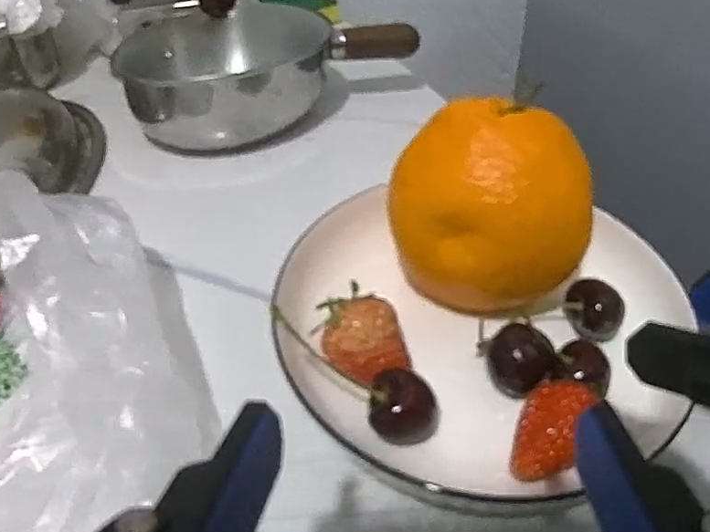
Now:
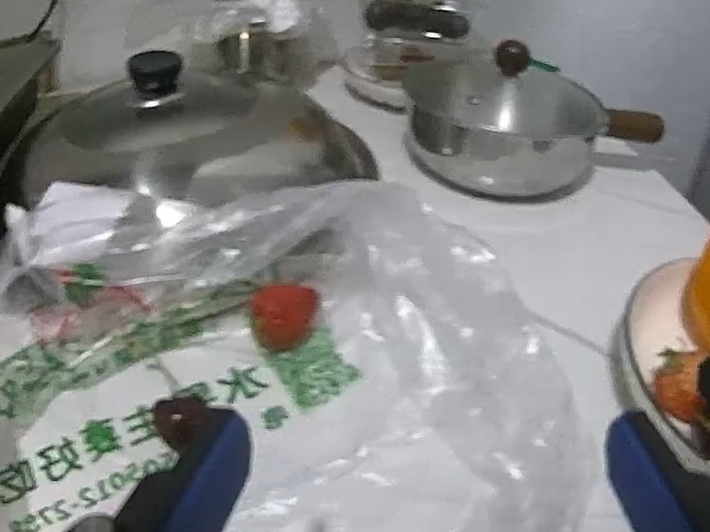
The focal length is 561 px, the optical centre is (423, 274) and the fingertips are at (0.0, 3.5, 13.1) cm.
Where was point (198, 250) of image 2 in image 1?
out of view
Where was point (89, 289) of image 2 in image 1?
out of view
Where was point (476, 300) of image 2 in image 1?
[102, 278]
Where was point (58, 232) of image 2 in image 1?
out of view
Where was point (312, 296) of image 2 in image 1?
out of view
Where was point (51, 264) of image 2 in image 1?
out of view
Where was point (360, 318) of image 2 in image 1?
[28, 315]
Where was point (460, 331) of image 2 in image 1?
[85, 314]
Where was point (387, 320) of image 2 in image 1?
[43, 313]
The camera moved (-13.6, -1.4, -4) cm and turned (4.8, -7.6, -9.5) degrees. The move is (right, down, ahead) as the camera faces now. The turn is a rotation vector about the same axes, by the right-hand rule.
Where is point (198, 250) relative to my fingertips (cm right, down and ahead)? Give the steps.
Match in image 1: out of view, so can't triangulate
Depth ≈ 25.0 cm
Right of the camera ≈ -10.6 cm
Down from the camera ≈ -1.1 cm
From the fingertips = (right, down, depth) - fingertips = (-10.6, -1.1, 25.0) - (0.0, 3.5, 13.1) = (-10.6, -4.6, 11.9) cm
If I closed now, would that point be between the fingertips? no
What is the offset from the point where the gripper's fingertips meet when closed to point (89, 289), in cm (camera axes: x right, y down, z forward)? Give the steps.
Match in image 1: out of view, so can't triangulate
Depth ≈ 22.9 cm
Right of the camera ≈ -15.7 cm
Down from the camera ≈ 0.7 cm
From the fingertips = (right, down, depth) - fingertips = (-15.7, 0.7, 22.9) - (0.0, 3.5, 13.1) = (-15.7, -2.8, 9.8) cm
If I closed now, would that point be between the fingertips? no
